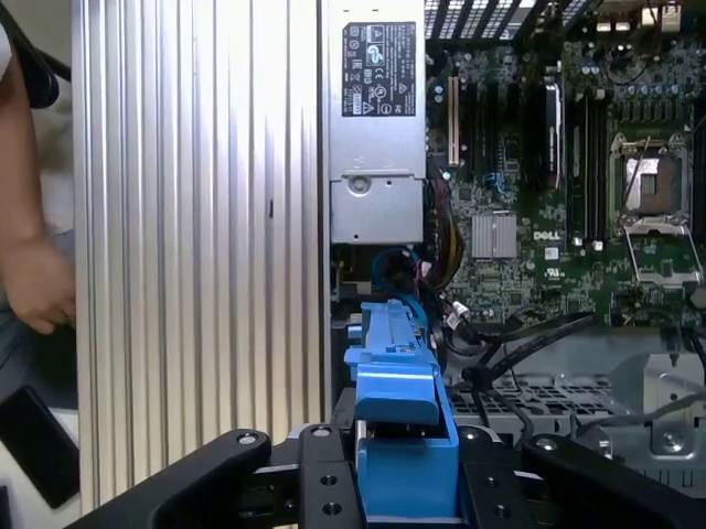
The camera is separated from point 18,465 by 60.3 cm.
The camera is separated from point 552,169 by 36.0 cm.
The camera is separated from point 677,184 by 42.7 cm.
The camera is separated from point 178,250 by 47.3 cm.
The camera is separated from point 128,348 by 47.9 cm.
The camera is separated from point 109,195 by 47.5 cm.
